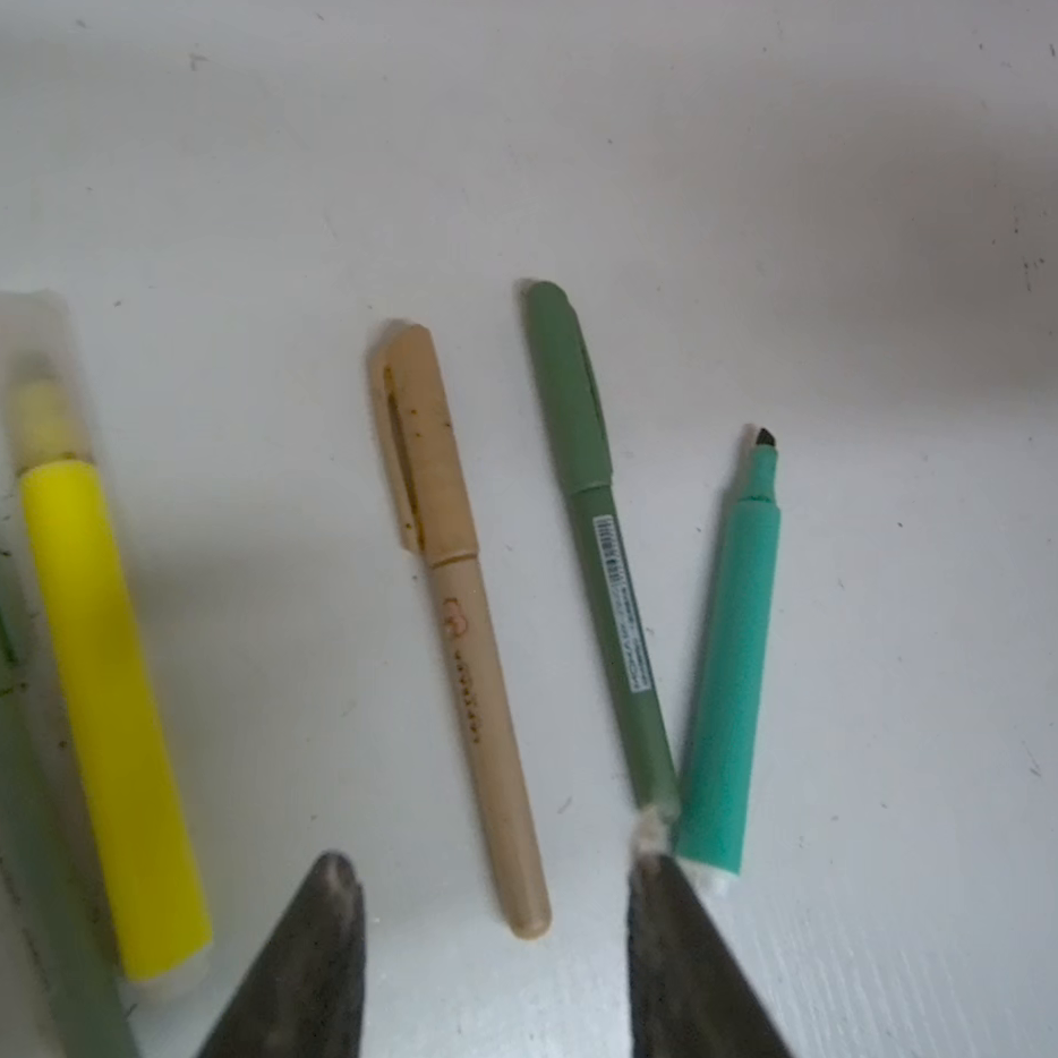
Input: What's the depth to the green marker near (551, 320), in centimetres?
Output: Maybe 21.2 centimetres.
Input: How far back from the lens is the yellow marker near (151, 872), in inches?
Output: Looks like 5.7 inches.
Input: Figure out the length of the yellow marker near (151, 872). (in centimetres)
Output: Estimated 13.7 centimetres.
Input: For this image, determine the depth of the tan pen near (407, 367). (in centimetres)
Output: 19.1 centimetres or so.
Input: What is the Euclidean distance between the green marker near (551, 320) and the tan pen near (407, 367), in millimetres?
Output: ~46 millimetres
